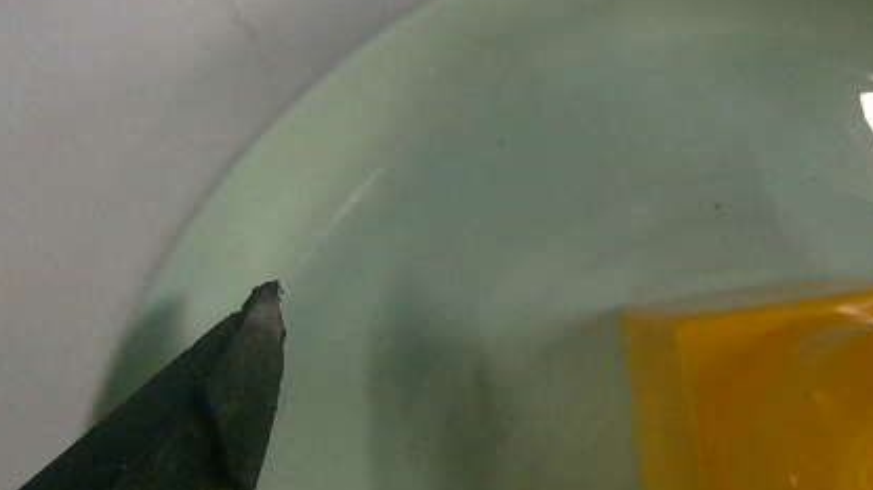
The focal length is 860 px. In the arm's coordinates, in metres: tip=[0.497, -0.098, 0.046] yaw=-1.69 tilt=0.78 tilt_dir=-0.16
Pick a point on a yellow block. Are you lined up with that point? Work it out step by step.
Yellow block: pixel (846, 472)
Spot straight below the gripper: (613, 345)
Error right in the picture: about 0.012 m
Error up in the picture: about -0.011 m
Picture right, in the arm's axes = (cos(yaw), sin(yaw)) = (cos(-1.69), sin(-1.69)) = (-0.119, -0.993)
Picture up, in the arm's axes = (-sin(yaw), cos(yaw)) = (0.993, -0.119)
Move = error right * picture right + error up * picture up = 0.012 * (-0.119, -0.993) + (-0.011) * (0.993, -0.119) = (-0.012, -0.011) m
Goal = tip + move = (0.497, -0.098) + (-0.012, -0.011) = (0.485, -0.109) m
Distance to move = sqrt((-0.012)^2 + (-0.011)^2) = 0.016 m
Lined up (within 0.02 m)? 0.016 < 0.02, so yes
